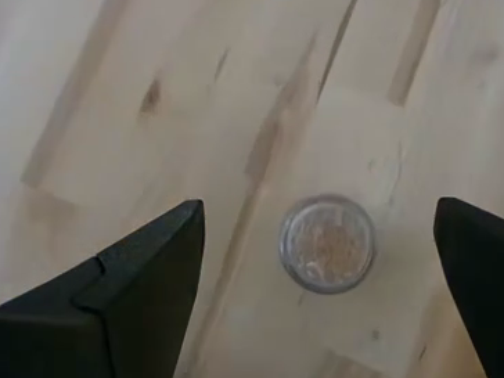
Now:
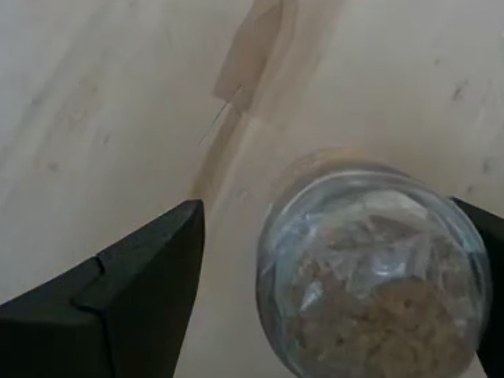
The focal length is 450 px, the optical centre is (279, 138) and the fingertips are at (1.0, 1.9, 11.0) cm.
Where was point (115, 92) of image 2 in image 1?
[190, 179]
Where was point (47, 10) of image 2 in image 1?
[156, 140]
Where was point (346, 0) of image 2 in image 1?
[308, 122]
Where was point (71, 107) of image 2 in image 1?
[166, 190]
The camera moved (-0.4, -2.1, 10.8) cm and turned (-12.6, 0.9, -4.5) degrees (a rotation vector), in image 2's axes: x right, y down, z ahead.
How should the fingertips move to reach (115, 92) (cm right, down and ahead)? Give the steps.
Same point in image 1: (190, 179)
Lens distortion: small
Corrected for the turn = (190, 179) rotated by (12.6, -0.9, 4.5) degrees = (183, 72)
Parallax in x = 183 - 115 = 68 px
Pixels from centre = 183 - 279 = -96 px
Depth = (focal length × move right - pixels from centre × move ahead) / parallax = (450 × (-0.4) - (-96) × 10.8) / 68 = (-180 - (-1036.8)) / 68 = 856.8 / 68 = 12.6 cm
Right of the camera = (x - centre x) × depth / focal length = (115 - 279) × 12.6 / 450 = -4.6 cm
Down from the camera = (y - centre y) × depth / focal length = (92 - 138) × 12.6 / 450 = -1.3 cm
Offset = (right, down, depth) - fingertips = (-4.6, -1.3, 12.6) - (1.0, 1.9, 11.0) = (-5.6, -3.2, 1.6) cm
Is that point where the fingertips would close? no
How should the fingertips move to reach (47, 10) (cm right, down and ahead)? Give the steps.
Same point in image 1: (156, 140)
Lens distortion: small
Corrected for the turn = (156, 140) rotated by (12.6, -0.9, 4.5) degrees = (149, 29)
Parallax in x = 149 - 47 = 102 px
Pixels from centre = 149 - 279 = -130 px
Depth = (focal length × move right - pixels from centre × move ahead) / parallax = (450 × (-0.4) - (-130) × 10.8) / 102 = (-180 - (-1404)) / 102 = 1224 / 102 = 12.0 cm
Right of the camera = (x - centre x) × depth / focal length = (47 - 279) × 12.0 / 450 = -6.2 cm
Down from the camera = (y - centre y) × depth / focal length = (10 - 138) × 12.0 / 450 = -3.4 cm
Offset = (right, down, depth) - fingertips = (-6.2, -3.4, 12.0) - (1.0, 1.9, 11.0) = (-7.2, -5.3, 1.0) cm
Is that point where the fingertips would close? no
